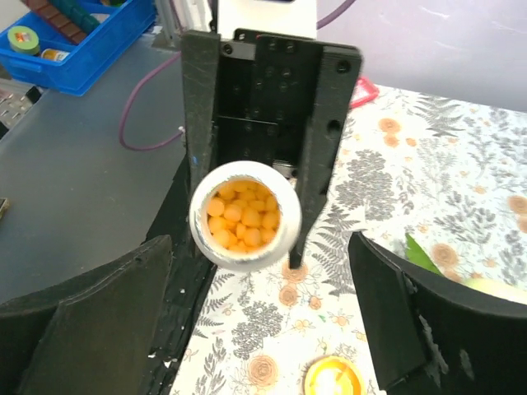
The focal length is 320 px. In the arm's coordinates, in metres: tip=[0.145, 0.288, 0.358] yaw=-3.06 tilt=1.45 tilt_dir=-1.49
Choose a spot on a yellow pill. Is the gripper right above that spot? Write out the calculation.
Yellow pill: at (216, 206)
Going straight down, the gripper lands at: (260, 354)
Gap right in the picture ≈ -0.023 m
Gap up in the picture ≈ 0.024 m
Picture right, in the arm's axes = (cos(yaw), sin(yaw)) = (cos(-3.06), sin(-3.06)) = (-0.997, -0.082)
Picture up, in the arm's axes = (-sin(yaw), cos(yaw)) = (0.082, -0.997)
Move = gap right · picture right + gap up · picture up = -0.023 · (-0.997, -0.082) + 0.024 · (0.082, -0.997) = (0.025, -0.022) m
New position = tip + move = (0.145, 0.288) + (0.025, -0.022) = (0.170, 0.266) m
Distance to move = √(0.025² + (-0.022)²) = 0.033 m
Lined up (within 0.02 m)? 0.033 ≥ 0.02, so no
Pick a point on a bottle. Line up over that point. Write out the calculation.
Bottle: at (224, 253)
Going straight down, the gripper lands at: (260, 354)
Gap right in the picture ≈ -0.017 m
Gap up in the picture ≈ -0.006 m (as if seen from straight overhead; perspective puts the point's pixel above the landing spot)
Picture right, in the arm's axes = (cos(yaw), sin(yaw)) = (cos(-3.06), sin(-3.06)) = (-0.997, -0.082)
Picture up, in the arm's axes = (-sin(yaw), cos(yaw)) = (0.082, -0.997)
Move = gap right · picture right + gap up · picture up = -0.017 · (-0.997, -0.082) + (-0.006) · (0.082, -0.997) = (0.016, 0.007) m
New position = tip + move = (0.145, 0.288) + (0.016, 0.007) = (0.161, 0.295) m
Distance to move = √(0.016² + 0.007²) = 0.017 m
Lined up to begin with (within 0.02 m)? 0.017 < 0.02, so yes
